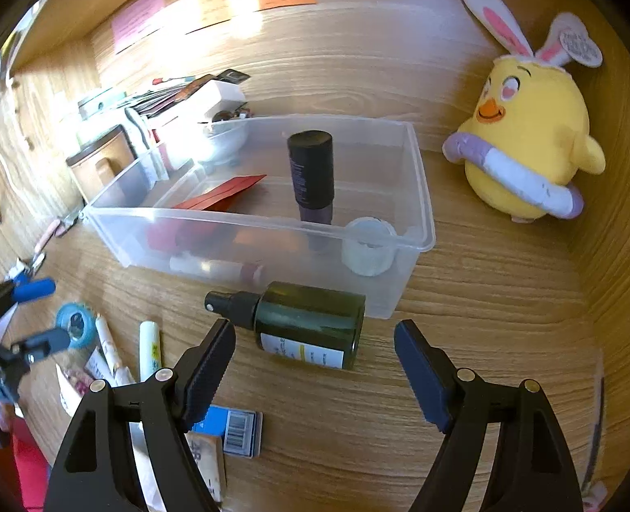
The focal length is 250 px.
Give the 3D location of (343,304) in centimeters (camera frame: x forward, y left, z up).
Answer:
(12.0, -1.4, -2.4)

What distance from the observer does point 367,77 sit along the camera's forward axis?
25.9 centimetres

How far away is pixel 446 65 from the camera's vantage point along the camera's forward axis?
212 mm

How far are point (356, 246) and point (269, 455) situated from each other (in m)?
0.118

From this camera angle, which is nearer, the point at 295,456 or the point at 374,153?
the point at 295,456

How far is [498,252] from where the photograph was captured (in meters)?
0.181

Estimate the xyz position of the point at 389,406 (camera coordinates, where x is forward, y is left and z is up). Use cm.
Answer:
(11.6, -4.1, -8.3)

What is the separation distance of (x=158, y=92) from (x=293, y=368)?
0.349 m

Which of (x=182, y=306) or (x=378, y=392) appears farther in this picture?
(x=182, y=306)

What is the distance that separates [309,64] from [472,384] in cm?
35.9

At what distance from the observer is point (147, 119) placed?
244 mm

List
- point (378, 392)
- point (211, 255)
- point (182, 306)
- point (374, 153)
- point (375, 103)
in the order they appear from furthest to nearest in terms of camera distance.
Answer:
1. point (375, 103)
2. point (374, 153)
3. point (182, 306)
4. point (211, 255)
5. point (378, 392)

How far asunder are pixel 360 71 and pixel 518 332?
32.7 cm

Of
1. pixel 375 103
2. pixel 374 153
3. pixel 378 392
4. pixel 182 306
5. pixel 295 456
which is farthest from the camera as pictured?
pixel 375 103

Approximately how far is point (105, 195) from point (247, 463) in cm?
23.5

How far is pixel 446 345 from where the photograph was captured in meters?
0.136

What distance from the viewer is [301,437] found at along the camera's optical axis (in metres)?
0.109

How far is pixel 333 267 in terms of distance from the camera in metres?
0.125

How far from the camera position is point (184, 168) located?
0.265 m

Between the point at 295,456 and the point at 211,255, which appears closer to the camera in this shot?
the point at 295,456

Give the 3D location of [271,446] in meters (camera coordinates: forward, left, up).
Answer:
(0.105, 0.023, -0.102)

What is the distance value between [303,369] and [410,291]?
0.294ft

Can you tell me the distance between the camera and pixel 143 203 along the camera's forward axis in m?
0.214
